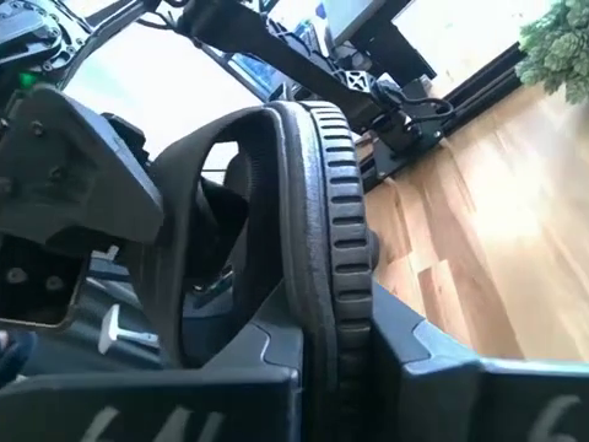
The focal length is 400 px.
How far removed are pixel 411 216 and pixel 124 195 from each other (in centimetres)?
51.1

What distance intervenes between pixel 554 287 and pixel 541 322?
1.44 inches

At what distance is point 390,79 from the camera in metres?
0.958

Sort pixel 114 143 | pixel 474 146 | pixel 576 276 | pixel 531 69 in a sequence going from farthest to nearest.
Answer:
pixel 474 146 > pixel 531 69 > pixel 576 276 > pixel 114 143

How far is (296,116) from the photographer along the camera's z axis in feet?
0.327

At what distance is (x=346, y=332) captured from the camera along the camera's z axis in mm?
78

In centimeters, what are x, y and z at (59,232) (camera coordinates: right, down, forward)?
(-9.5, 0.5, 15.7)

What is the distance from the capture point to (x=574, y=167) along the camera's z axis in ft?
1.449

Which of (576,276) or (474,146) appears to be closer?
(576,276)

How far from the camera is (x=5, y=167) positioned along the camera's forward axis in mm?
150

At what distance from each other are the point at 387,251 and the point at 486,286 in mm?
174

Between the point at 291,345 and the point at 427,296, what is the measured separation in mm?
464

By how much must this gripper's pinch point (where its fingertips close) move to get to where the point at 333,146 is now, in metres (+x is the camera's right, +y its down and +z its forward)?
(0.000, -0.036, -0.014)

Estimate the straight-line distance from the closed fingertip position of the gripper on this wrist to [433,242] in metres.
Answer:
0.462

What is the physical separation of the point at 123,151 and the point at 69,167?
2.5cm

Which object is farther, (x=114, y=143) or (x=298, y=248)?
(x=114, y=143)

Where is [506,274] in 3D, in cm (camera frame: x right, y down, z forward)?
(22.9, 5.8, 43.2)

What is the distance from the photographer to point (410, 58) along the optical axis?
0.933 metres

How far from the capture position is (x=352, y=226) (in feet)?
0.280

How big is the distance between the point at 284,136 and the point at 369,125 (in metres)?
0.564

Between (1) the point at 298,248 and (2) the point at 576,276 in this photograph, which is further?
(2) the point at 576,276

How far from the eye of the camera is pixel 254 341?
67 millimetres

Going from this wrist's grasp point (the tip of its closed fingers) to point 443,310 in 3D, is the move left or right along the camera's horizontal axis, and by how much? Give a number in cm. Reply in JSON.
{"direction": "right", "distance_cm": 16.5}

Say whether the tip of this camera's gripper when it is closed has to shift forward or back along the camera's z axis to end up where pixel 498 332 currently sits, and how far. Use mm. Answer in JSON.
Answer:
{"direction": "forward", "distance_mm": 293}

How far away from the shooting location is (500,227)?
47.0 cm

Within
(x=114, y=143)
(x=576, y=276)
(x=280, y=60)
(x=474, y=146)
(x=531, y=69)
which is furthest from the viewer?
(x=474, y=146)

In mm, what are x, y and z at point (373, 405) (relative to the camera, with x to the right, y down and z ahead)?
(16, 36, 78)
